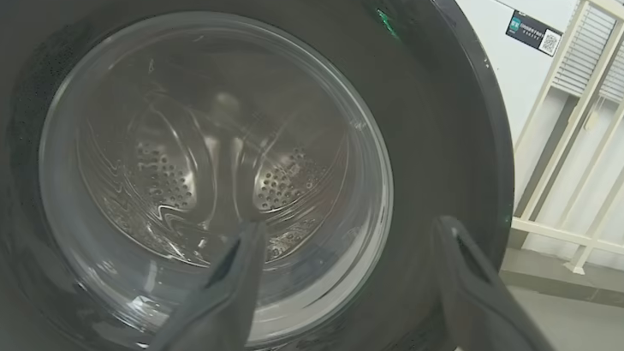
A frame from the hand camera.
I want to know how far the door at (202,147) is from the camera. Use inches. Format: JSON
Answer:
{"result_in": 17.1}
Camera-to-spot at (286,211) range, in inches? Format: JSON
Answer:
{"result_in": 18.1}
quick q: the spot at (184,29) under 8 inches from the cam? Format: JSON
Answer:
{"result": false}
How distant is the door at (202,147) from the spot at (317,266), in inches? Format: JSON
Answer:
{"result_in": 6.9}
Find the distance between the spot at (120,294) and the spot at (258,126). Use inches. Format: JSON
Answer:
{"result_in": 8.7}
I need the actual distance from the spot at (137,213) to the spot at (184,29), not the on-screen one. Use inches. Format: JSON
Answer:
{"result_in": 7.7}
